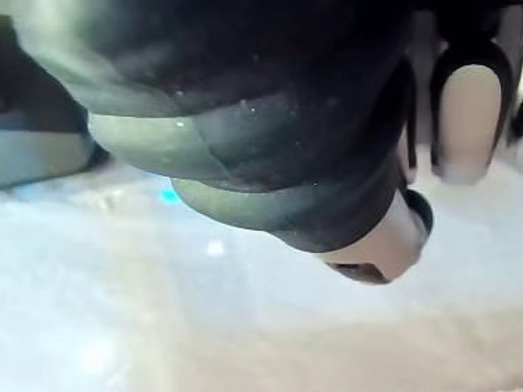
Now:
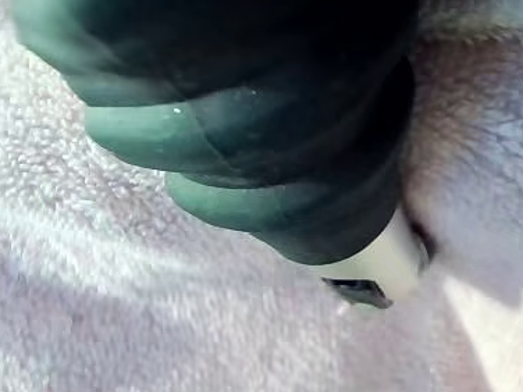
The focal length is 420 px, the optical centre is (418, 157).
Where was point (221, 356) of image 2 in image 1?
out of view
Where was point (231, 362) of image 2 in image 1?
out of view
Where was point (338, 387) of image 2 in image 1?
out of view
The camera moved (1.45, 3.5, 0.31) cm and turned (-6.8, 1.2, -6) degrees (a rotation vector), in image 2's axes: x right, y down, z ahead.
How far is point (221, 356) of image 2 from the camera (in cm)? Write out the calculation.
Same point in image 1: out of view, so can't triangulate
Depth ≈ 10.5 cm
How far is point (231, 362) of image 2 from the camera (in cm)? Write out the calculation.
Same point in image 1: out of view, so can't triangulate
Depth ≈ 10.6 cm
